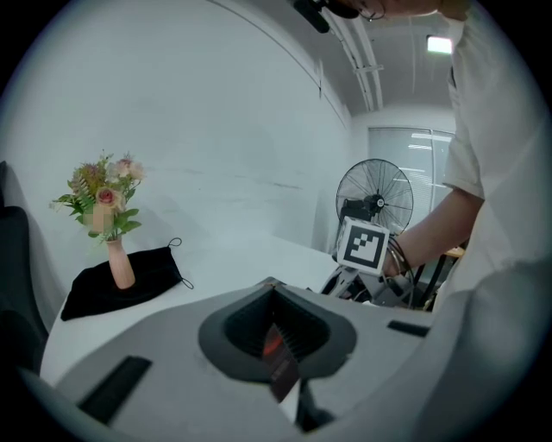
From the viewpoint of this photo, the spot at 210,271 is 0.365 meters away.
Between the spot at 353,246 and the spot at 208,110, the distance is 0.635 meters.
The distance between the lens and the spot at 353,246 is 0.166 meters.
